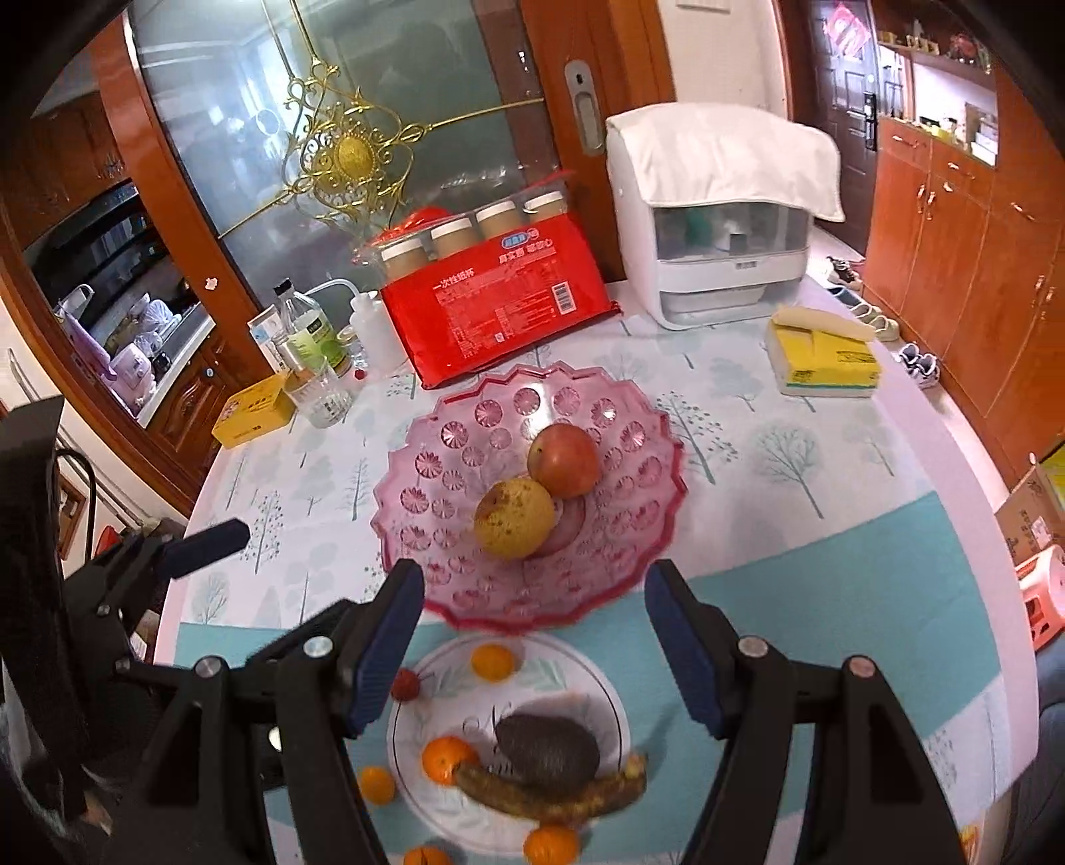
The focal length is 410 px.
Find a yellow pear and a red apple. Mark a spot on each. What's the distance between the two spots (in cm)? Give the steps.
Yellow pear: pixel (514, 519), depth: about 32.6 cm
Red apple: pixel (564, 461), depth: about 35.6 cm
Offset in the image plane: about 6.3 cm
Depth offset = 35.6 - 32.6 = 3.0 cm
Distance = sqrt(offset in the image plane^2 + depth offset^2) = sqrt(6.3^2 + 3.0^2) = 7.0 cm
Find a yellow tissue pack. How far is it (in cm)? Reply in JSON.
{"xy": [826, 363], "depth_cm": 36.1}
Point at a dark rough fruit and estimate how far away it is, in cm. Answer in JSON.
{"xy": [548, 744], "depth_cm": 22.6}
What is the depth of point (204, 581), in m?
0.43
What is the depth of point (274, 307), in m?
0.61
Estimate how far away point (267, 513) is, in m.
0.48
